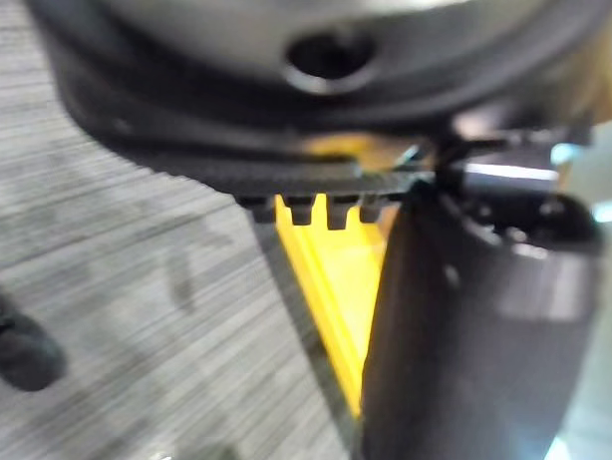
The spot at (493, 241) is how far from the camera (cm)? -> 4.5 cm
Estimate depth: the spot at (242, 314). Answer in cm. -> 65.9 cm
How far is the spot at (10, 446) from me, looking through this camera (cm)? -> 41.9 cm
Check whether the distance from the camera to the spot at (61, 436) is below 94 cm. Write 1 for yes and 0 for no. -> 1
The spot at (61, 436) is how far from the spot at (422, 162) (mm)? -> 657 mm
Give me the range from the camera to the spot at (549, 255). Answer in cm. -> 4.1 cm
